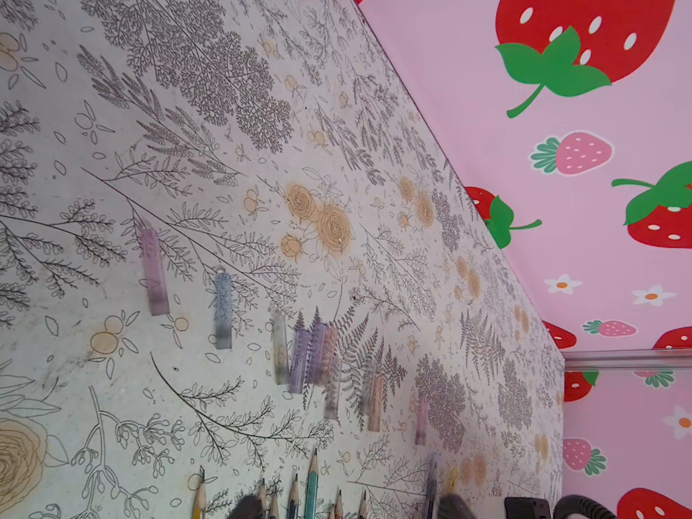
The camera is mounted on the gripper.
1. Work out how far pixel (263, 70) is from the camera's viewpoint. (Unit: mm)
It's roughly 322 mm from the lens.
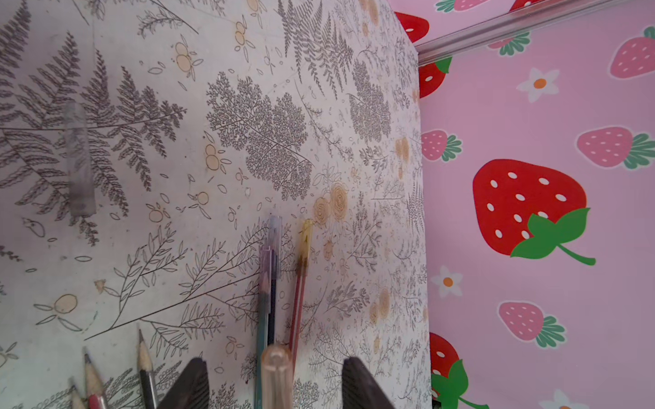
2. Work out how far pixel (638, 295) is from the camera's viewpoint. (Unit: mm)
It's roughly 561 mm from the lens.
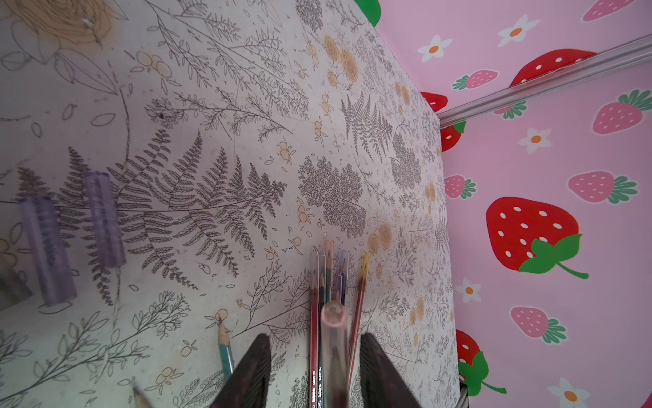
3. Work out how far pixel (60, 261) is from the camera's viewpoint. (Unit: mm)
It's roughly 108 mm from the lens.
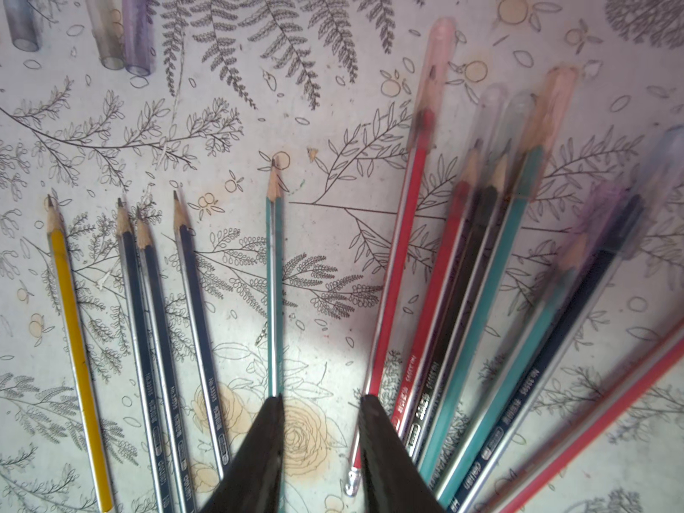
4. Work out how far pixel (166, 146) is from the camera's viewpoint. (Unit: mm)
It's roughly 137 mm from the lens.
